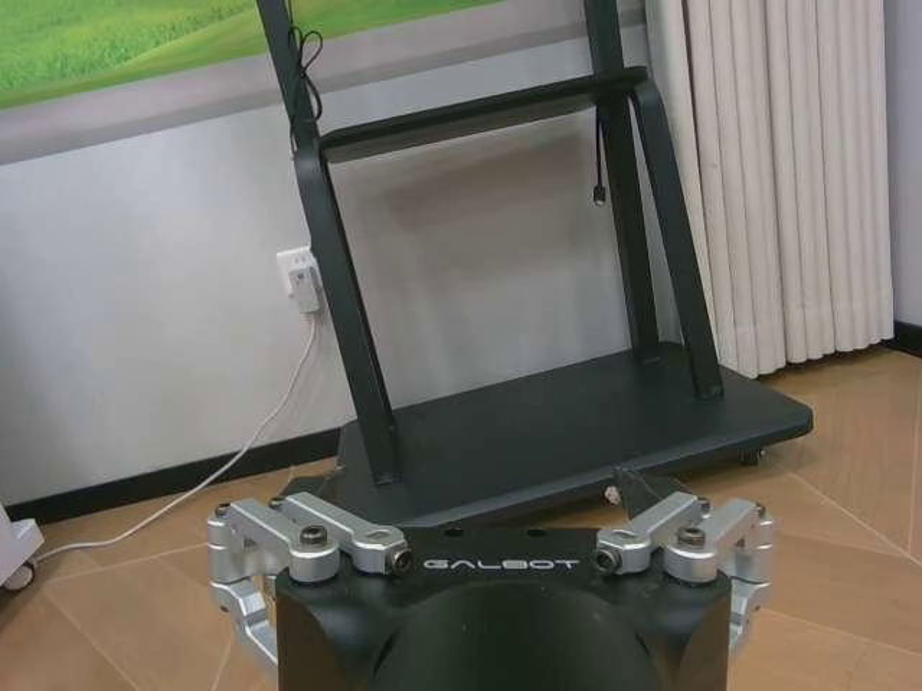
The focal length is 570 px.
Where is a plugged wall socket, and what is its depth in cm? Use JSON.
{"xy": [298, 269], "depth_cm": 106.9}
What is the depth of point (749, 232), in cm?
100.2
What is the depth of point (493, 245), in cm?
111.6
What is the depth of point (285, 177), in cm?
104.0
